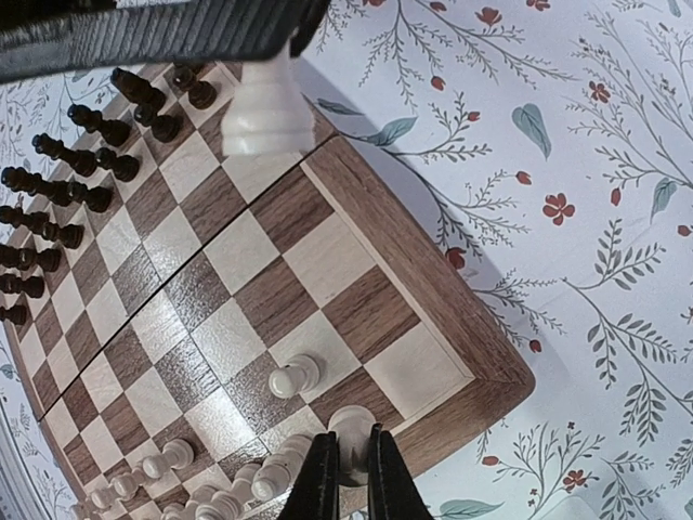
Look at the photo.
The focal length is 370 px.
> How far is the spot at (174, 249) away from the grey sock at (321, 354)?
I don't see a grey sock.
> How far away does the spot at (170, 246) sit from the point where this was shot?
17.4 cm
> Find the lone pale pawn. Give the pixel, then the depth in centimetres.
(293, 375), 13.2 cm
